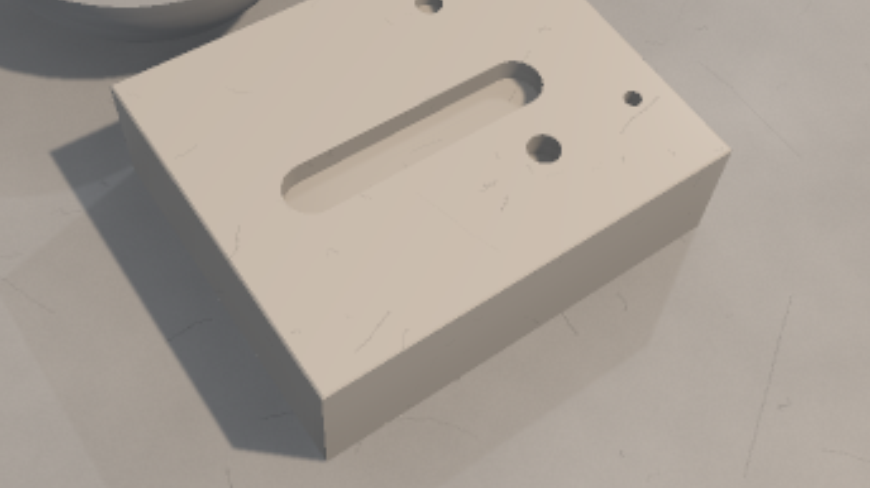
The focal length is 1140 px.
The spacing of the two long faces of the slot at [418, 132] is 13 millimetres.
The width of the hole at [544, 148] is 8 millimetres.
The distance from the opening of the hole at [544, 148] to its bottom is 8 millimetres.
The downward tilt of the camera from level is 59 deg.
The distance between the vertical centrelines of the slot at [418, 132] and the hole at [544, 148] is 28 millimetres.
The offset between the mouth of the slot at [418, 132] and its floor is 7 millimetres.
